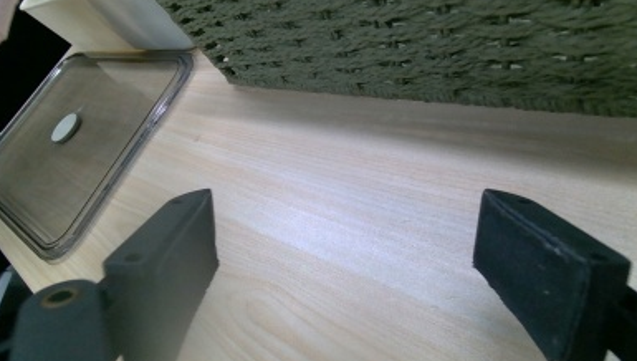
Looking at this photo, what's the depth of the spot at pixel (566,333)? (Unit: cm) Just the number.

6.4

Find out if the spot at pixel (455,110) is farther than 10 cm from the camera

yes

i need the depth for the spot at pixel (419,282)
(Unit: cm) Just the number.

14.0

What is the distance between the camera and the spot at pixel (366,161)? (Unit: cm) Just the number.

17.9

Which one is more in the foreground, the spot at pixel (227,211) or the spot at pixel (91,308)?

spot at pixel (91,308)

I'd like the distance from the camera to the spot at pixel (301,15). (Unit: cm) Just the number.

16.8

